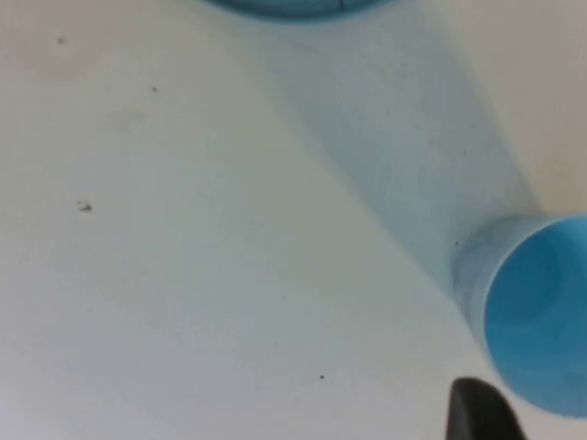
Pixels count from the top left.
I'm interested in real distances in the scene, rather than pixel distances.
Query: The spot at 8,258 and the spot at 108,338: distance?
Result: 6.3 cm
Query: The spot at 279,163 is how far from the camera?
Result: 32.3 cm
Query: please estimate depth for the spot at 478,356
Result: 33.5 cm
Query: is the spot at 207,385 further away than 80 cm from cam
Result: No
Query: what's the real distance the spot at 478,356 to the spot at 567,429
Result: 6.1 cm
